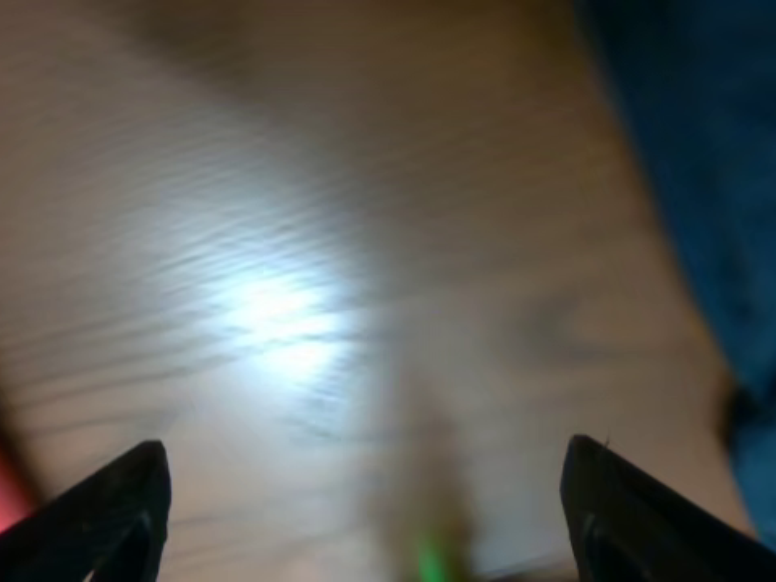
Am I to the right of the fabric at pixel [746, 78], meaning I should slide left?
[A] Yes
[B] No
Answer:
[B]
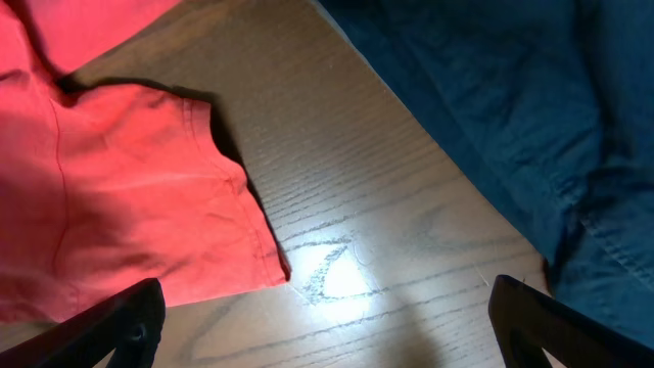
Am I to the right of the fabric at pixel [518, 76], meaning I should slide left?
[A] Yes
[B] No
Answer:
[B]
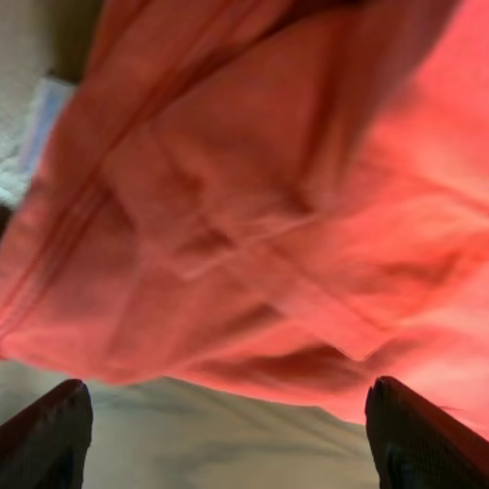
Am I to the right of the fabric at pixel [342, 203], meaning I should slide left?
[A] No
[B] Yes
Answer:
[A]
